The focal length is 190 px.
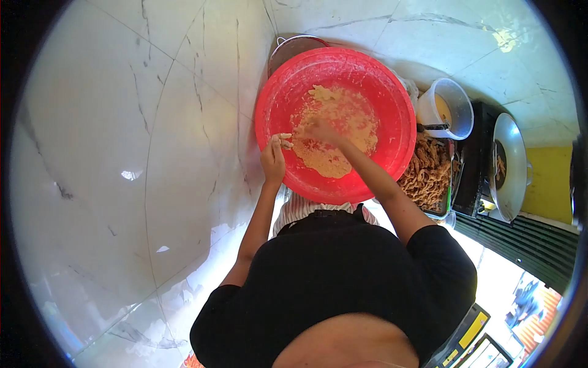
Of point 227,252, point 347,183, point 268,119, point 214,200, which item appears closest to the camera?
point 214,200

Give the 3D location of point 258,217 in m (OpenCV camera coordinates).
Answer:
(-0.092, 0.085, 0.437)

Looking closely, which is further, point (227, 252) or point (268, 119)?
point (268, 119)

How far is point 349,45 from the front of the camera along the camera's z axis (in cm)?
45.2

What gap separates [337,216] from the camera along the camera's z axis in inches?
16.22

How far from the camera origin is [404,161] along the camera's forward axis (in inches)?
17.98

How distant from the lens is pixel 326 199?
0.484 metres

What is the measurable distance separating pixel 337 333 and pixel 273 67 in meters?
0.613

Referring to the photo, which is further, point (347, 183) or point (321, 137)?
point (347, 183)

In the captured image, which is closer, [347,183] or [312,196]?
[312,196]

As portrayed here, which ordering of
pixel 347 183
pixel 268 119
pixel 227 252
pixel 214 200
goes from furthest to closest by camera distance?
pixel 347 183, pixel 268 119, pixel 227 252, pixel 214 200

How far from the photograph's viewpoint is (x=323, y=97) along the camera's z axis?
58.7cm

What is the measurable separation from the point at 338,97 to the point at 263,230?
0.493 m

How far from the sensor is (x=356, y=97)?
0.589 metres

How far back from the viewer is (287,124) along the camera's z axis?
0.609 metres

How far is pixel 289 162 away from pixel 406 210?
0.363 meters

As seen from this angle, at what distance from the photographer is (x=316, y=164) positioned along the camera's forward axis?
0.616 m

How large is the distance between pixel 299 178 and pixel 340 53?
0.384 meters

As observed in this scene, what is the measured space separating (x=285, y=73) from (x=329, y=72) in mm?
161

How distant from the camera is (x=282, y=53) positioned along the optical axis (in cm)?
47.9

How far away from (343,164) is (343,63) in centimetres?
33.2

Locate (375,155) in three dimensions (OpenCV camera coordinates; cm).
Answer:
(26.0, -8.6, 58.6)

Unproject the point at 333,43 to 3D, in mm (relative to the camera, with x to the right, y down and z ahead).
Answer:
(111, -422, 457)
